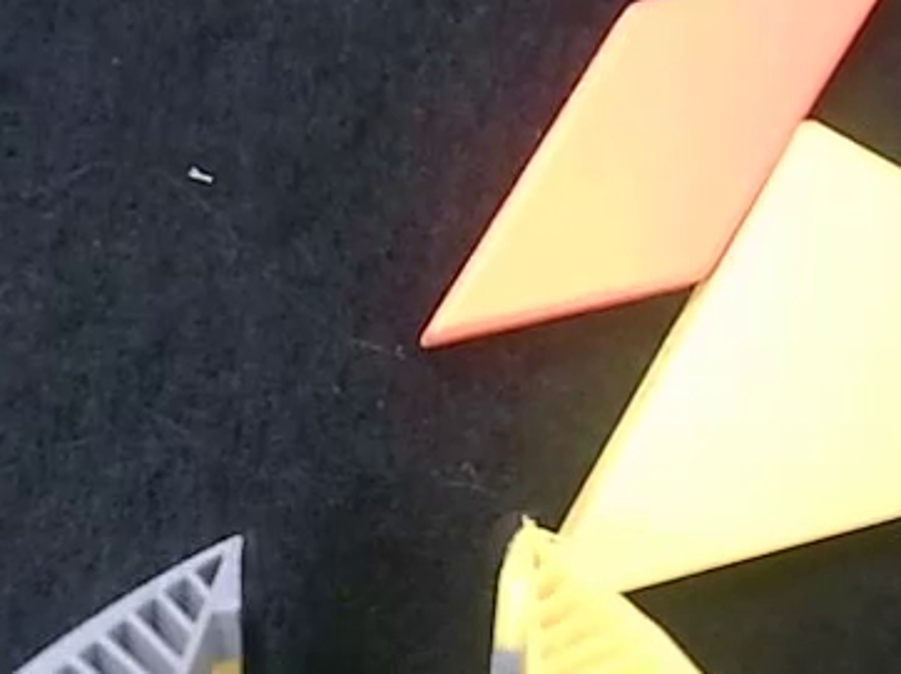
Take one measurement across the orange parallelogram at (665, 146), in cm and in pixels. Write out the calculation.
Actual span ≈ 2.5 cm
Edges: (575, 91), (751, 200)
Span in the image = √((751 - 575)² + (200 - 91)²) = 207 px
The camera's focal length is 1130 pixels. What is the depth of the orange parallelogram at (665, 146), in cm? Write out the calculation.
Depth = focal length · actual span / span in the image = 1130 · 2.5 / 207 = 13.6 cm
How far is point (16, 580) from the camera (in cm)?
14.1
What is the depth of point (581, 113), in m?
0.139
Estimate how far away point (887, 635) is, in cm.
13.9
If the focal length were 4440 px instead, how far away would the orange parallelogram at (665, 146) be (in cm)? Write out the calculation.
Depth = focal length · actual span / span in the image = 4440 · 2.5 / 207 = 53.6 cm
